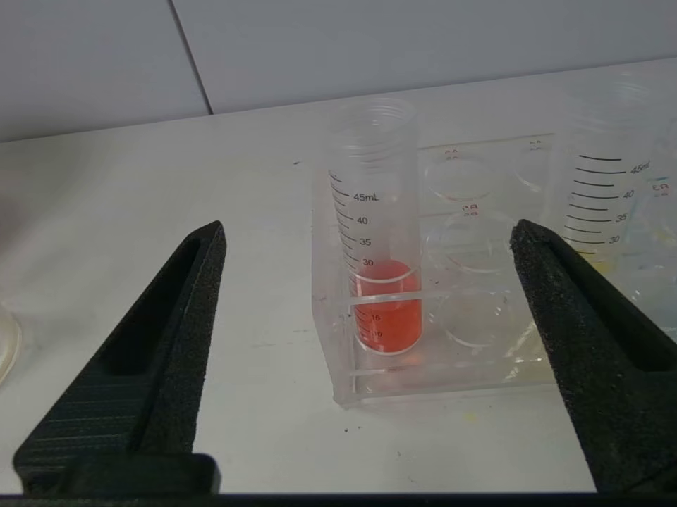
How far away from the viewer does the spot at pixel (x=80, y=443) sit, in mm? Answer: ~63mm
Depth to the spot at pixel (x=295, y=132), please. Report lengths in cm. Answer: ~35.6cm
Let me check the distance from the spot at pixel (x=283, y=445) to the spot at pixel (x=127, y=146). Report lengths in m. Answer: ~0.283m
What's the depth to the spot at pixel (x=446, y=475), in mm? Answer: ~189mm
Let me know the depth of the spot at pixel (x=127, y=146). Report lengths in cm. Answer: ~37.0cm
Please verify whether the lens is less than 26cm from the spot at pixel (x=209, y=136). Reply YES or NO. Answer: NO
